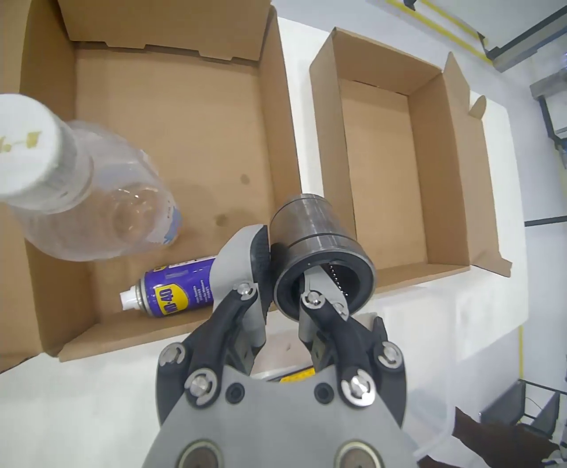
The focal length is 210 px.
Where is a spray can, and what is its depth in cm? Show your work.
Location: (174, 288)
Endpoints: (165, 266), (174, 312)
Span in the image = sqrt((174 - 165)**2 + (312 - 266)**2) = 47 px
Real span ~ 4.3 cm
Distance = focal length * real span / span in the image = 210 * 4.3 / 47 = 19.2 cm
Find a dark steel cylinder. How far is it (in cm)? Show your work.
Location: (308, 236)
Endpoints: (271, 260), (362, 249)
Span in the image = sqrt((362 - 271)**2 + (260 - 249)**2) = 92 px
Real span ~ 5.0 cm
Distance = focal length * real span / span in the image = 210 * 5.0 / 92 = 11.4 cm
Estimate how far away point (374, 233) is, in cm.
32.5
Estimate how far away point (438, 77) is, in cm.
31.5
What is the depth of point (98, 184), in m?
0.077
